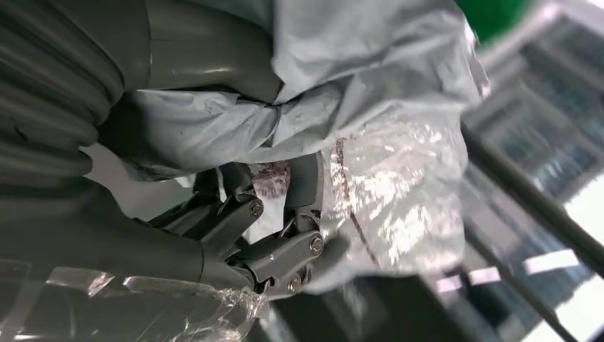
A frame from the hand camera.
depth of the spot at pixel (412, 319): 0.32 meters
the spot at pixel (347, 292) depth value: 0.34 meters
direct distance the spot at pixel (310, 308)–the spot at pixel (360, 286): 0.06 meters
